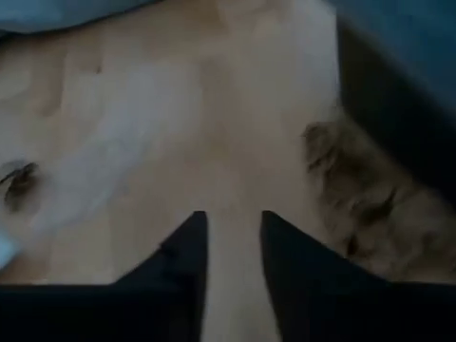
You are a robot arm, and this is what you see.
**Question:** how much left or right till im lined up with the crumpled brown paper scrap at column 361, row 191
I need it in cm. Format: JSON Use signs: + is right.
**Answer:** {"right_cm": 7.9}

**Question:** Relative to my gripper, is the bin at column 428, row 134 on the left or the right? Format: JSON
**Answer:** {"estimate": "right"}

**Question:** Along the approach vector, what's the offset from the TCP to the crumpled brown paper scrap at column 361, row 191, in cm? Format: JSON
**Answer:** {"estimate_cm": 6.3}

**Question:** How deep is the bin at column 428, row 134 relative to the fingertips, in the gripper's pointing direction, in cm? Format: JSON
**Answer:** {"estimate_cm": 4.4}

